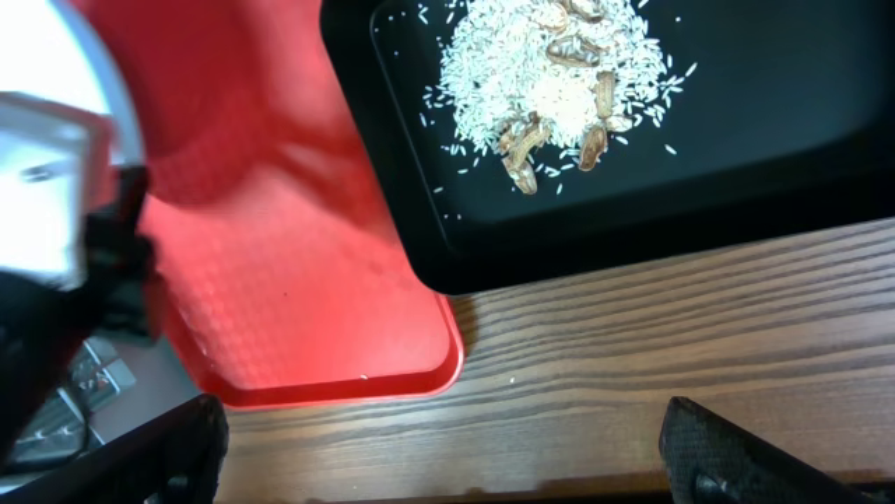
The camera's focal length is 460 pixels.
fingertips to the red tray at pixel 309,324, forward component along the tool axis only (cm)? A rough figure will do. 25 cm
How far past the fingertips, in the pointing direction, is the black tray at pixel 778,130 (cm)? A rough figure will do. 16 cm
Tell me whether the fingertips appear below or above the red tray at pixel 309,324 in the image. below
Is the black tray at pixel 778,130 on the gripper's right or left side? right
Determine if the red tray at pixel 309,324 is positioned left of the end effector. yes
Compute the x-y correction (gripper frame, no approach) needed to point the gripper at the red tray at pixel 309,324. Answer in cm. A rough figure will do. left by 11 cm, down by 14 cm
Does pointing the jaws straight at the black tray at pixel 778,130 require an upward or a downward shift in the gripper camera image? up
